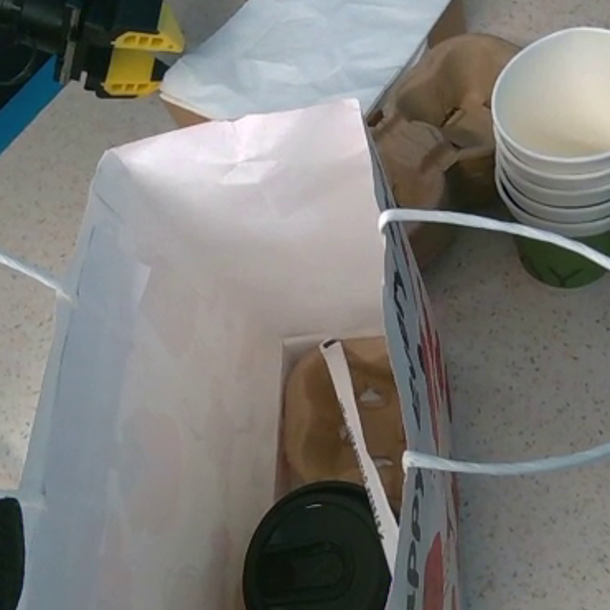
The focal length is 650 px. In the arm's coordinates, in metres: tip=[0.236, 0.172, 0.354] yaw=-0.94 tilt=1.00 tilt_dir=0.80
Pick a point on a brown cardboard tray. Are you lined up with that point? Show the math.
Brown cardboard tray: pixel (314, 394)
Going straight down, the gripper lands at: (423, 600)
Offset right in the picture ~ -0.089 m
Offset up in the picture ~ 0.147 m
Picture right, in the arm's axes = (cos(yaw), sin(yaw)) = (cos(-0.94), sin(-0.94)) = (0.590, -0.808)
Picture up, in the arm's axes = (-sin(yaw), cos(yaw)) = (0.808, 0.590)
Move = offset right * picture right + offset up * picture up = -0.089 * (0.590, -0.808) + 0.147 * (0.808, 0.590) = (0.066, 0.159) m
Goal = tip + move = (0.236, 0.172) + (0.066, 0.159) = (0.302, 0.331) m
Length of the move = sqrt(0.066**2 + 0.159**2) = 0.172 m
Lined up (within 0.02 m)? 0.172 >= 0.02, so no
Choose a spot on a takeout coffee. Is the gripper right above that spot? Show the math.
Takeout coffee: pixel (315, 576)
Going straight down, the gripper lands at: (423, 600)
Offset right in the picture ~ -0.065 m
Offset up in the picture ~ 0.021 m
Picture right, in the arm's axes = (cos(yaw), sin(yaw)) = (cos(-0.94), sin(-0.94)) = (0.590, -0.808)
Picture up, in the arm's axes = (-sin(yaw), cos(yaw)) = (0.808, 0.590)
Move = offset right * picture right + offset up * picture up = -0.065 * (0.590, -0.808) + 0.021 * (0.808, 0.590) = (-0.021, 0.065) m
Goal = tip + move = (0.236, 0.172) + (-0.021, 0.065) = (0.215, 0.237) m
Length of the move = sqrt((-0.021)**2 + 0.065**2) = 0.068 m
Lined up (within 0.02 m)? 0.068 >= 0.02, so no
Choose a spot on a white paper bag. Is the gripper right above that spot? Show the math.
White paper bag: pixel (200, 277)
Going straight down, the gripper lands at: (423, 600)
Offset right in the picture ~ -0.114 m
Offset up in the picture ~ 0.166 m
Picture right, in the arm's axes = (cos(yaw), sin(yaw)) = (cos(-0.94), sin(-0.94)) = (0.590, -0.808)
Picture up, in the arm's axes = (-sin(yaw), cos(yaw)) = (0.808, 0.590)
Move = offset right * picture right + offset up * picture up = -0.114 * (0.590, -0.808) + 0.166 * (0.808, 0.590) = (0.067, 0.190) m
Goal = tip + move = (0.236, 0.172) + (0.067, 0.190) = (0.303, 0.362) m
Length of the move = sqrt(0.067**2 + 0.190**2) = 0.201 m
Lined up (within 0.02 m)? 0.201 >= 0.02, so no
